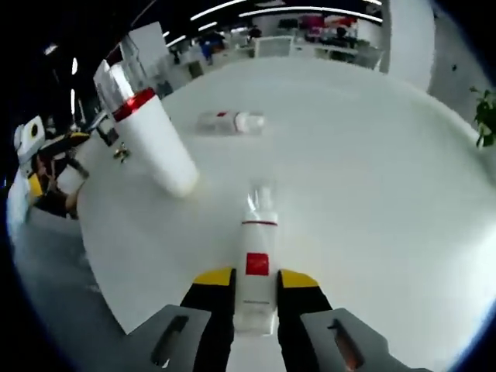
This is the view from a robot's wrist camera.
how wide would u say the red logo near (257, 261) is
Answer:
To fit around the red logo near (257, 261), the fingers should spread 0.5 in.
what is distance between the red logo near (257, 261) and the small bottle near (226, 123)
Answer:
Taking depth into account, the red logo near (257, 261) and the small bottle near (226, 123) are 8.3 in apart.
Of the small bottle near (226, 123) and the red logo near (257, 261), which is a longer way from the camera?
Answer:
In terms of distance to the camera, between the small bottle near (226, 123) and the red logo near (257, 261) the larger belongs to the small bottle.
